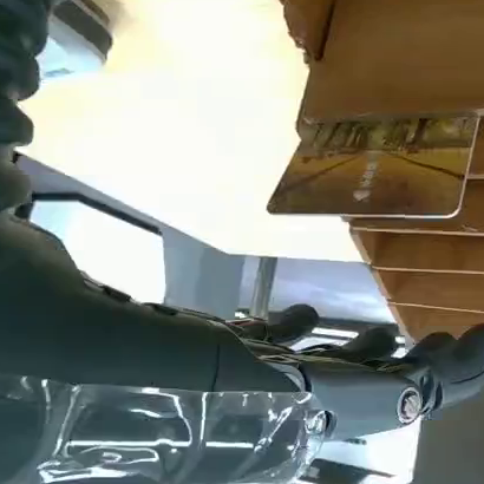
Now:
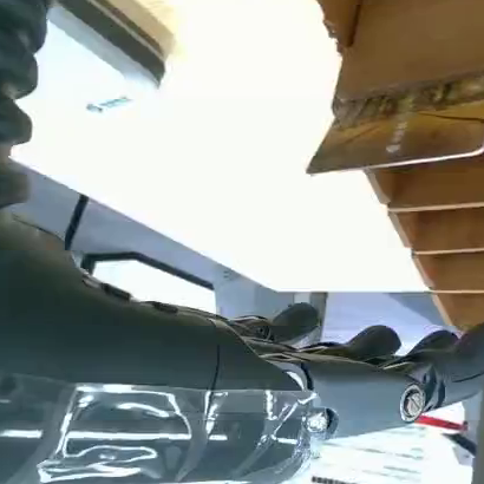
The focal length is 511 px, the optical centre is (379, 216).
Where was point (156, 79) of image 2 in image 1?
[102, 54]
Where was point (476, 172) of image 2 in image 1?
hidden
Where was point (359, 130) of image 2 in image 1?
[325, 164]
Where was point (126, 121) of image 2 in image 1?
[68, 86]
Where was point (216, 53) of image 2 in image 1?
[171, 29]
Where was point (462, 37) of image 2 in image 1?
[440, 69]
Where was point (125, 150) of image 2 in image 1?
[67, 115]
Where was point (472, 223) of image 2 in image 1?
[434, 245]
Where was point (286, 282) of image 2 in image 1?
[237, 249]
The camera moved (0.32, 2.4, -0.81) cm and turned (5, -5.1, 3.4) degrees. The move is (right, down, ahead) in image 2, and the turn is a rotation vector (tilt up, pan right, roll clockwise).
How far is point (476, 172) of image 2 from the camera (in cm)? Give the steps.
Match in image 1: hidden, so can't triangulate
Depth ≈ 18.9 cm
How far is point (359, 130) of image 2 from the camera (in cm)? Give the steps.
Match in image 1: (325, 164)
Lens distortion: small
With the camera's turn undone = (325, 164) rotated by (-5, 5.1, -3.4) degrees = (369, 211)
Shift in y = 211 − 130 = 81 px
Pixels from centre = 211 − 216 = -5 px
Depth = (focal length × move down − pixels from centre × move ahead) ÷ shift = (511 × 2.4 − (-5) × (-0.81)) ÷ 81 = (1226.4 − 4.05) ÷ 81 = 1222.35 ÷ 81 = 15.1 cm
